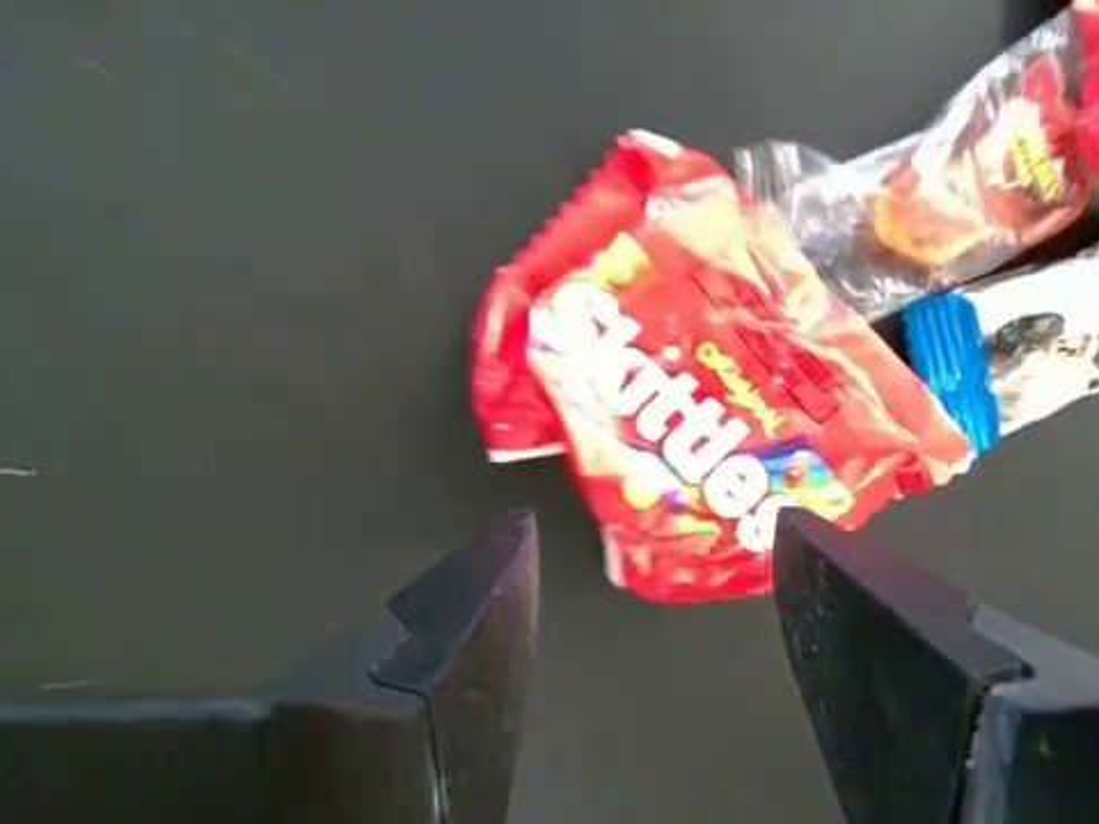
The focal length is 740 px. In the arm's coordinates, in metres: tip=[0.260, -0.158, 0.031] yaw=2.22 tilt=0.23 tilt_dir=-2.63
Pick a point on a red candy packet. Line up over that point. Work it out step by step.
Red candy packet: pixel (669, 339)
Spot straight below the gripper: (652, 501)
Gap right in the picture ≈ 0.003 m
Gap up in the picture ≈ 0.028 m
Picture right, in the arm's axes = (cos(yaw), sin(yaw)) = (cos(2.22), sin(2.22)) = (-0.605, 0.797)
Picture up, in the arm's axes = (-sin(yaw), cos(yaw)) = (-0.797, -0.605)
Move = gap right · picture right + gap up · picture up = 0.003 · (-0.605, 0.797) + 0.028 · (-0.797, -0.605) = (-0.024, -0.015) m
Goal = tip + move = (0.260, -0.158) + (-0.024, -0.015) = (0.236, -0.173) m
Length of the move = √((-0.024)² + (-0.015)²) = 0.028 m
Lined up to begin with (within 0.02 m)? 0.028 ≥ 0.02, so no
